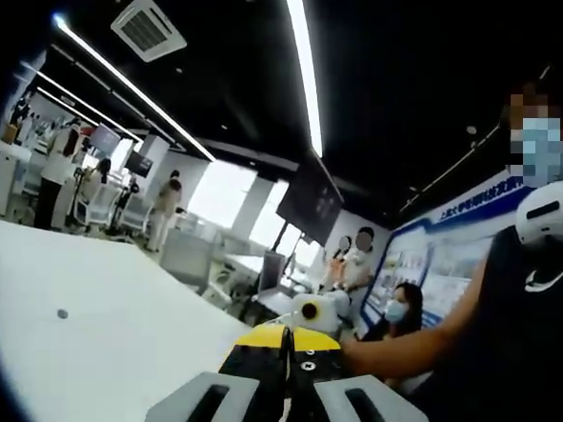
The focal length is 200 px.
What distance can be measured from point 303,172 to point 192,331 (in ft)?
2.543

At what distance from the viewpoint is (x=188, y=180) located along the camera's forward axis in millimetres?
5672

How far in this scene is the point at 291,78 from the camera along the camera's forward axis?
2178 mm

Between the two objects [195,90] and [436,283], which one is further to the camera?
[195,90]

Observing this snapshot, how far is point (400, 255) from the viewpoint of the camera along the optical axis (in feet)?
10.071

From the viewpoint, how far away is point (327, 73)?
182.8cm

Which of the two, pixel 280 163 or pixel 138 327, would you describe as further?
pixel 280 163

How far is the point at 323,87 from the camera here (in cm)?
205.0

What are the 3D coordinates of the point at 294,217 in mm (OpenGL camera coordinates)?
(61, -31, -929)

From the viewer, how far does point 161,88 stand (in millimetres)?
2915

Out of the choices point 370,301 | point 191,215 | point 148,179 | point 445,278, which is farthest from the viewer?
point 148,179

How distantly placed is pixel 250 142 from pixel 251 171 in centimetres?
133.6

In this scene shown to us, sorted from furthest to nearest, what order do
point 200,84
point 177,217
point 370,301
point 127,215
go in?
point 177,217 → point 370,301 → point 200,84 → point 127,215

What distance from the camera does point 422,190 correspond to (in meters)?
2.636

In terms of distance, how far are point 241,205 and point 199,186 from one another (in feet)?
5.071

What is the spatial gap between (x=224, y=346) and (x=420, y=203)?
384.7cm

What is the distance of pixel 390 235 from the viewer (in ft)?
14.261

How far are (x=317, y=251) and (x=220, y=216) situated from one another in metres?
2.687

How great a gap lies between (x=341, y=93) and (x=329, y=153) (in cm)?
144.4

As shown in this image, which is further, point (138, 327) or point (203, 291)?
point (203, 291)

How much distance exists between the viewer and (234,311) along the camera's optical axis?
2095 millimetres

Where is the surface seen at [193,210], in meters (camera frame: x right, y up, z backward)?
(-2.500, 0.070, -5.393)

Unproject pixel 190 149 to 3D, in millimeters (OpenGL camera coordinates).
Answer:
(-2863, 2000, -5688)
